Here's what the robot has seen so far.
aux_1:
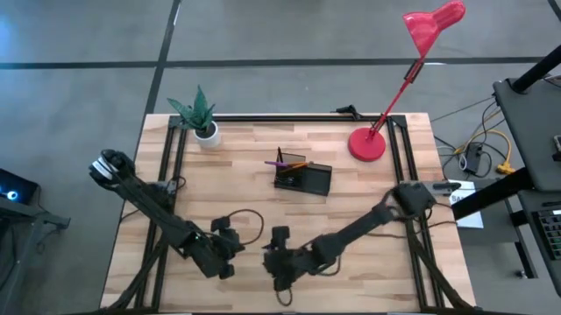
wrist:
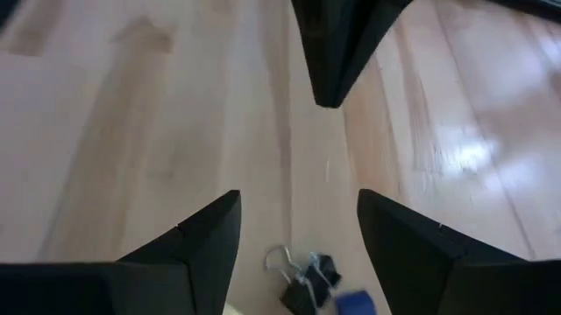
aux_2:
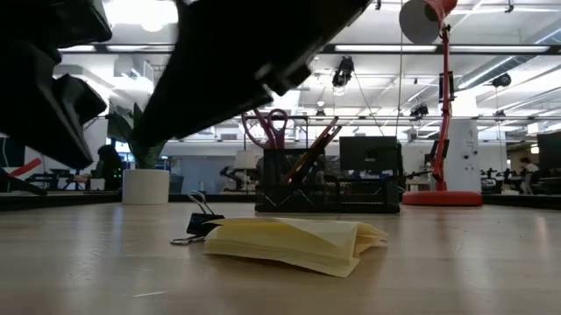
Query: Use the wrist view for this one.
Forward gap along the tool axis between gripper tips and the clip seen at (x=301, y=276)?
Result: 1.4 in
